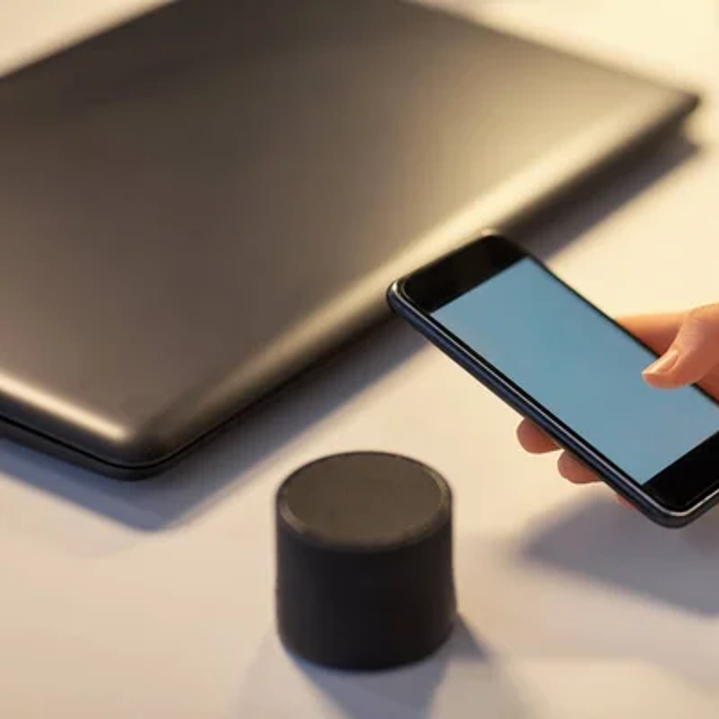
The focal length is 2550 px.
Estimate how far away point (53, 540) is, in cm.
80.8
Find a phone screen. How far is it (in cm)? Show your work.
Location: (579, 369)
Edge pixels: (471, 290), (691, 448)
Span in the image = sqrt((691 - 471)^2 + (448 - 290)^2) = 271 px
Real span: about 8.8 cm
Depth = focal length * real span / span in the image = 2550 * 8.8 / 271 = 82.8 cm
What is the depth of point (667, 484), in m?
0.80
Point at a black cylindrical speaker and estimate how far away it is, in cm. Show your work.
Location: (365, 561)
Edge pixels: (363, 669), (365, 453)
Span in the image = sqrt((365 - 363)^2 + (669 - 453)^2) = 216 px
Real span: about 6.3 cm
Depth = focal length * real span / span in the image = 2550 * 6.3 / 216 = 74.4 cm
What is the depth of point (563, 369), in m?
0.83
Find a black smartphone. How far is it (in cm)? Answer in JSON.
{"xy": [581, 380], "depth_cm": 82.6}
